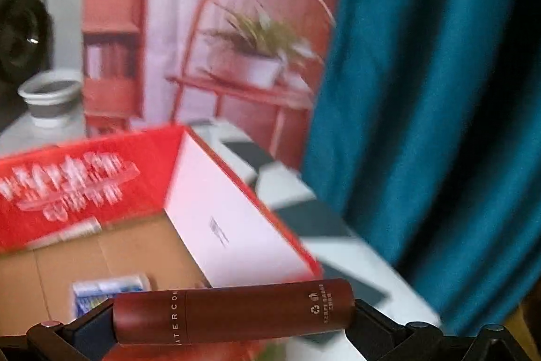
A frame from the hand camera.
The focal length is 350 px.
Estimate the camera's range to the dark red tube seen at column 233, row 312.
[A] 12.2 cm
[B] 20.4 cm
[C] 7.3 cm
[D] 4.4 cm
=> [A]
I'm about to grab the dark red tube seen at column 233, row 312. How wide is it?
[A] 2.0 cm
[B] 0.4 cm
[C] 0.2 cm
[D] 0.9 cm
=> [A]
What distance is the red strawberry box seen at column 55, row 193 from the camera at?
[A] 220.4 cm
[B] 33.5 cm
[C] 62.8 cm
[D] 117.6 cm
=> [B]
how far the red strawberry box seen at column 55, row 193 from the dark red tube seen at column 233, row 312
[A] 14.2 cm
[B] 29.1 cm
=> [B]
